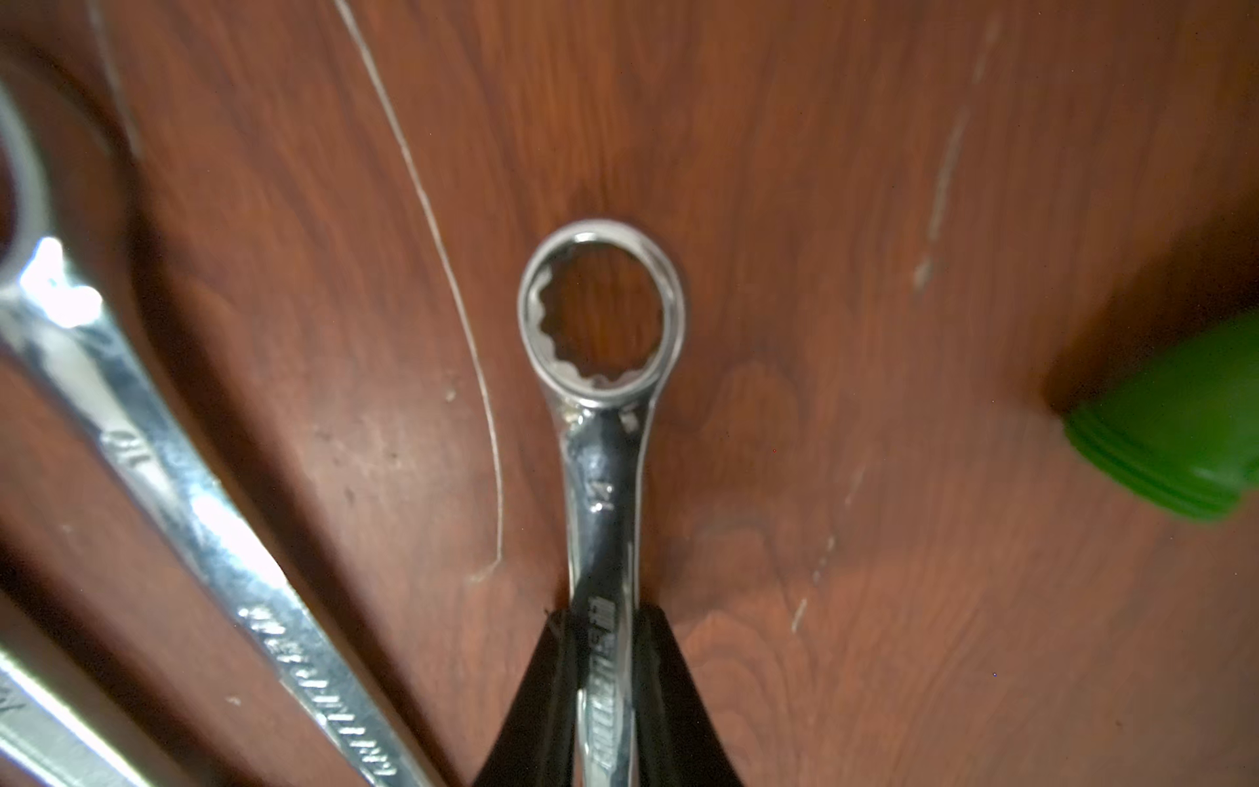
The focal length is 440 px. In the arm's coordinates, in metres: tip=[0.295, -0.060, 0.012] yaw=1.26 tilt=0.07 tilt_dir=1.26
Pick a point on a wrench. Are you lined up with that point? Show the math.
Wrench: pixel (600, 411)
Spot straight below the gripper: (619, 642)
Offset right in the image: about -0.003 m
Offset up in the image: about 0.056 m
Image right, in the arm's axes = (cos(yaw), sin(yaw)) = (cos(1.26), sin(1.26)) = (0.306, 0.952)
Image up, in the arm's axes = (-sin(yaw), cos(yaw)) = (-0.952, 0.306)
Move = offset right * image right + offset up * image up = -0.003 * (0.306, 0.952) + 0.056 * (-0.952, 0.306) = (-0.054, 0.014) m
Goal = tip + move = (0.295, -0.060) + (-0.054, 0.014) = (0.241, -0.046) m
Distance to move = sqrt((-0.054)^2 + 0.014^2) = 0.056 m
Lined up (within 0.02 m)? 0.056 >= 0.02, so no
